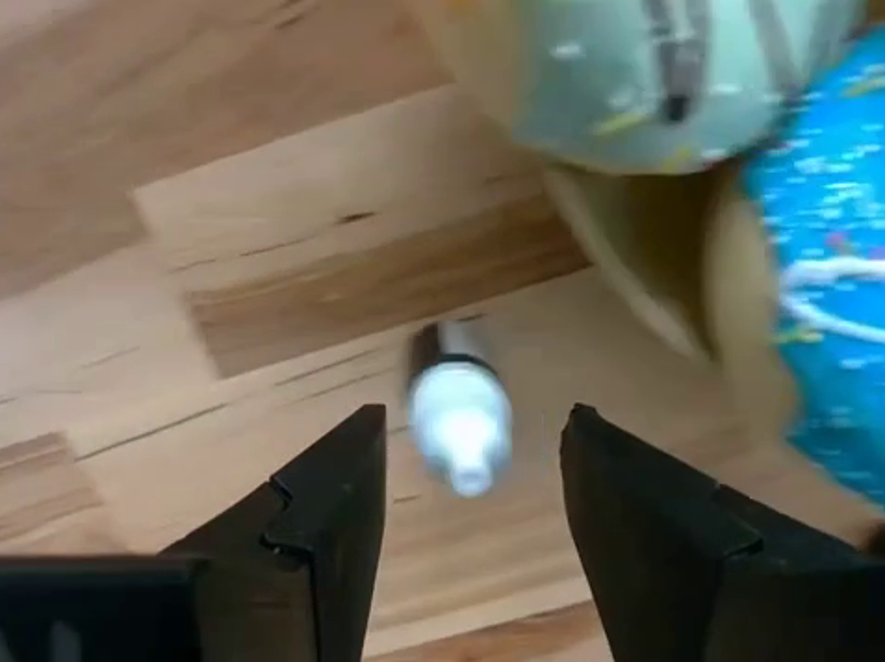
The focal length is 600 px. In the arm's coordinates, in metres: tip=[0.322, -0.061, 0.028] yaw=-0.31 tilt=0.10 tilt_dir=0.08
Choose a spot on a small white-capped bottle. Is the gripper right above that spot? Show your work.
Small white-capped bottle: at (457, 407)
Spot straight below the gripper: (483, 437)
Error right in the image ~ -0.005 m
Error up in the image ~ 0.007 m
Image right, in the arm's axes = (cos(yaw), sin(yaw)) = (cos(-0.31), sin(-0.31)) = (0.952, -0.305)
Image up, in the arm's axes = (-sin(yaw), cos(yaw)) = (0.305, 0.952)
Move = error right * image right + error up * image up = -0.005 * (0.952, -0.305) + 0.007 * (0.305, 0.952) = (-0.003, 0.008) m
Target = tip + move = (0.322, -0.061) + (-0.003, 0.008) = (0.319, -0.053) m
Distance to move = sqrt((-0.003)**2 + 0.008**2) = 0.009 m
Lined up (within 0.02 m)? 0.009 < 0.02, so yes
